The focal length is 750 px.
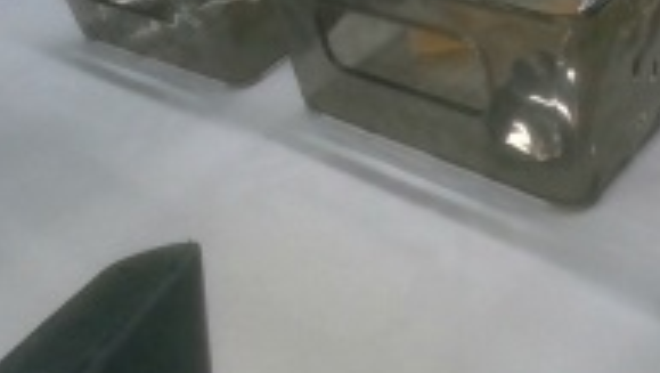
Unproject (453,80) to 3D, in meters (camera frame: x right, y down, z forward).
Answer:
(0.046, -0.039, 0.273)

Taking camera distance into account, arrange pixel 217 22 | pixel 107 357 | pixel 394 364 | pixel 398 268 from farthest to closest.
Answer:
pixel 217 22, pixel 398 268, pixel 394 364, pixel 107 357

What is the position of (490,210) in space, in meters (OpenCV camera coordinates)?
(0.059, 0.009, 0.268)

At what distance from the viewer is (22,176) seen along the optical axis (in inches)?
14.28

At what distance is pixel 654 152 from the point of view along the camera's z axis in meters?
0.270

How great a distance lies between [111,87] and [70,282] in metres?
0.148

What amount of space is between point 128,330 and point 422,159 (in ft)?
0.801

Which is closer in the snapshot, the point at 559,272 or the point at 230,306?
the point at 559,272

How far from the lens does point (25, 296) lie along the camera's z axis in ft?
0.969

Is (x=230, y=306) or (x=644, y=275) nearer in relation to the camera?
(x=644, y=275)

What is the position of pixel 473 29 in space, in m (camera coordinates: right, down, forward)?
(0.046, -0.050, 0.236)

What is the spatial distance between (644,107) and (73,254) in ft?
0.744

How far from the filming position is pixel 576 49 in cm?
21.5

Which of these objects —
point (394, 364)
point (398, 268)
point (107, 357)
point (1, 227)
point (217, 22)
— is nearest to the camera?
point (107, 357)

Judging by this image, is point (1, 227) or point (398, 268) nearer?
point (398, 268)

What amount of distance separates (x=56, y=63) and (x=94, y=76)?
0.121ft

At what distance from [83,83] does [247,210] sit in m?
0.167

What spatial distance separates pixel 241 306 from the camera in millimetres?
262

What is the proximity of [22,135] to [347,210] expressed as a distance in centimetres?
19.4

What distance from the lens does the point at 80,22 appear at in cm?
45.7

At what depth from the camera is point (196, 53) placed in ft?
1.263

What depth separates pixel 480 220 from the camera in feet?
0.872

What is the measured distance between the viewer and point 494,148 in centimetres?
26.6
